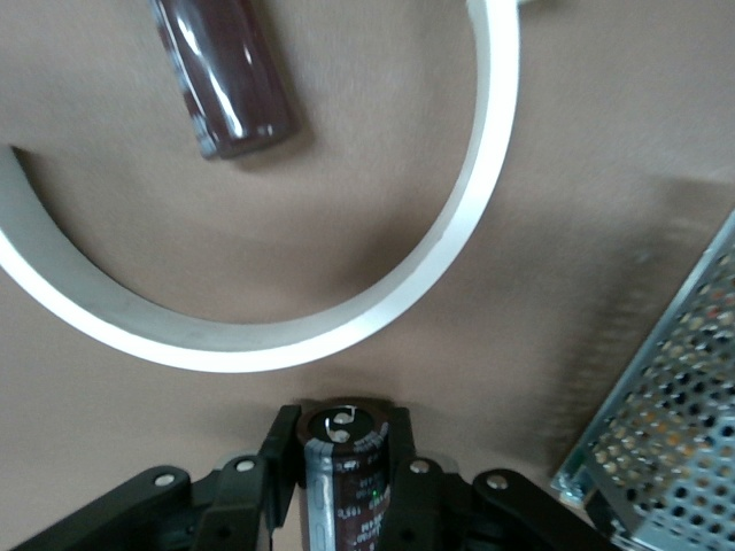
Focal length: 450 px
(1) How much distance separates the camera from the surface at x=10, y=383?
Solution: 0.163 metres
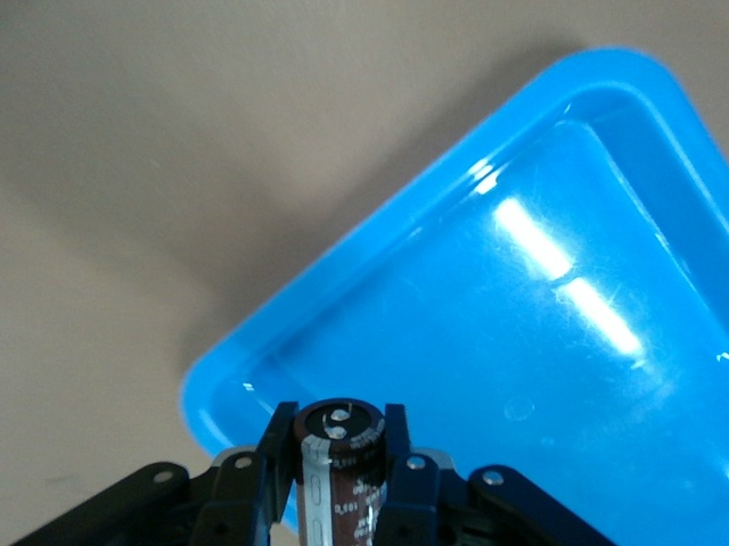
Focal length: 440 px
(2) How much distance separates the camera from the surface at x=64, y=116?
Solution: 0.204 metres
